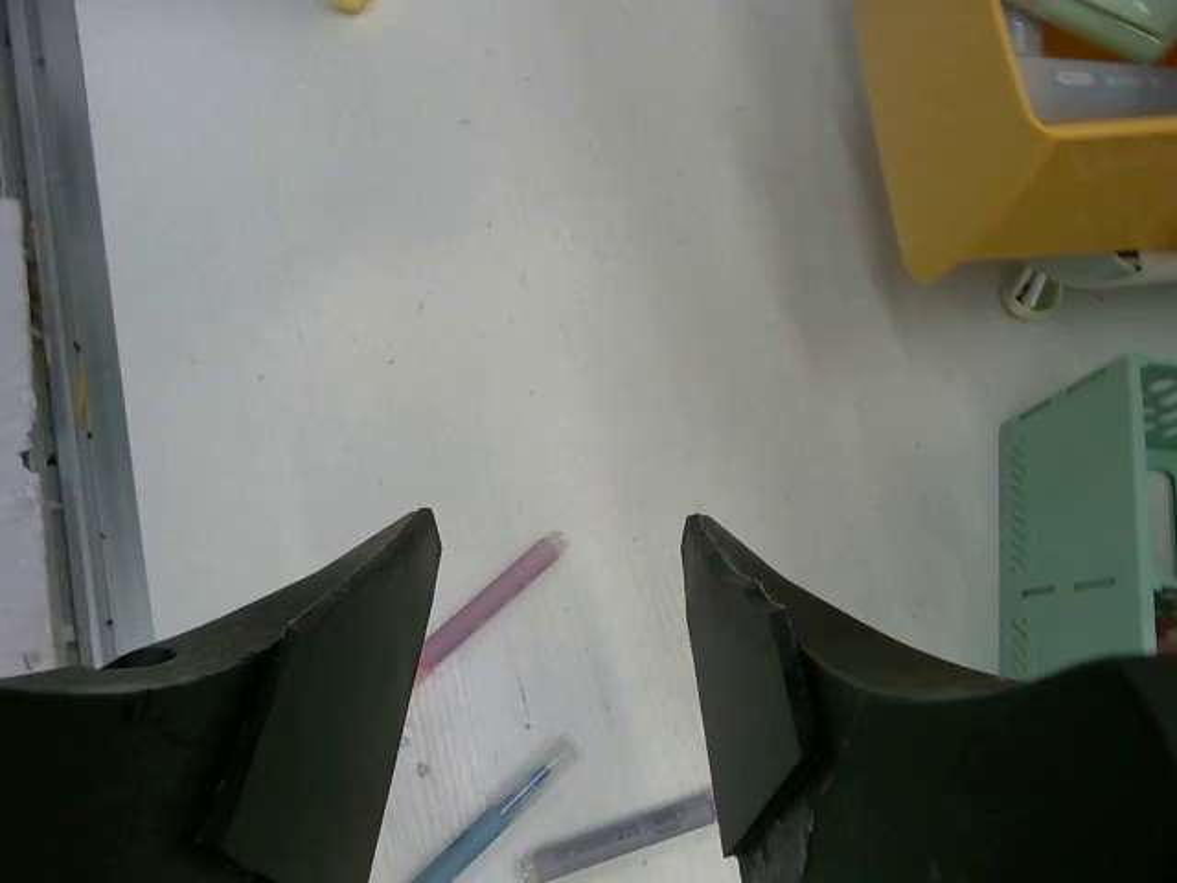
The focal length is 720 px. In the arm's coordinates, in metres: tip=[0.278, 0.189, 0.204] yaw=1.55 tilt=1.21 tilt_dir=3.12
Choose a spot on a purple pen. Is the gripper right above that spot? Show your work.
Purple pen: pixel (541, 556)
Spot straight below the gripper: (577, 619)
Offset right in the image ≈ -0.017 m
Offset up in the image ≈ 0.028 m
Image right, in the arm's axes = (cos(yaw), sin(yaw)) = (cos(1.55), sin(1.55)) = (0.021, 1.000)
Image up, in the arm's axes = (-sin(yaw), cos(yaw)) = (-1.000, 0.021)
Move = offset right · image right + offset up · image up = -0.017 · (0.021, 1.000) + 0.028 · (-1.000, 0.021) = (-0.028, -0.016) m
Goal = tip + move = (0.278, 0.189) + (-0.028, -0.016) = (0.250, 0.173) m
Length of the move = √((-0.028)² + (-0.016)²) = 0.032 m
Lined up (within 0.02 m)? 0.032 ≥ 0.02, so no
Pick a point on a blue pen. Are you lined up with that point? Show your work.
Blue pen: pixel (497, 819)
Spot straight below the gripper: (577, 619)
Offset right in the image ≈ -0.032 m
Offset up in the image ≈ -0.082 m
Image right, in the arm's axes = (cos(yaw), sin(yaw)) = (cos(1.55), sin(1.55)) = (0.021, 1.000)
Image up, in the arm's axes = (-sin(yaw), cos(yaw)) = (-1.000, 0.021)
Move = offset right · image right + offset up · image up = -0.032 · (0.021, 1.000) + (-0.082) · (-1.000, 0.021) = (0.081, -0.034) m
Goal = tip + move = (0.278, 0.189) + (0.081, -0.034) = (0.359, 0.155) m
Length of the move = √(0.081² + (-0.034)²) = 0.088 m
Lined up (within 0.02 m)? 0.088 ≥ 0.02, so no
